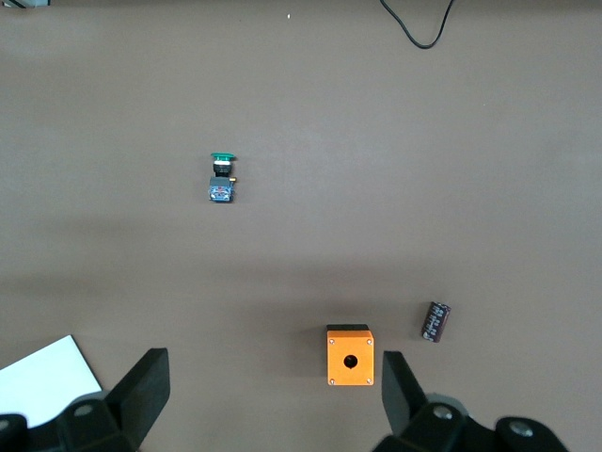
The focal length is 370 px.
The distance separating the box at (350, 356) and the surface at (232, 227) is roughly 28.8 centimetres.
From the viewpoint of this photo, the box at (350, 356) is 58.1 centimetres away.
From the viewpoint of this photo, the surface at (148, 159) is 62.2 centimetres away.
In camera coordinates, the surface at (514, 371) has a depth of 62.7 centimetres.
